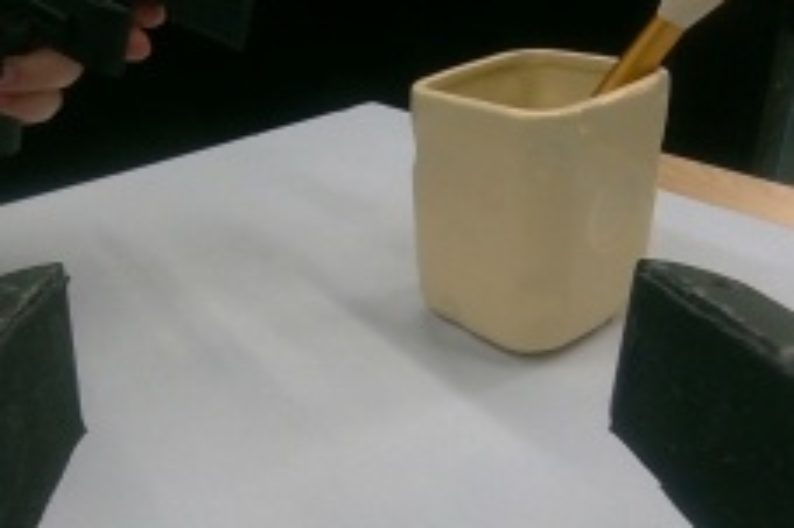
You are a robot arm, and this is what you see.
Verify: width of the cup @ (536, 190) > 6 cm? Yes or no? Yes.
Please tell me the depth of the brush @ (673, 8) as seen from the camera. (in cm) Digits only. 29.3
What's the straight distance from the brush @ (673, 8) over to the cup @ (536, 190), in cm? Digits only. 9.1
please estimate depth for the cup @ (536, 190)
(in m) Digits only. 0.286
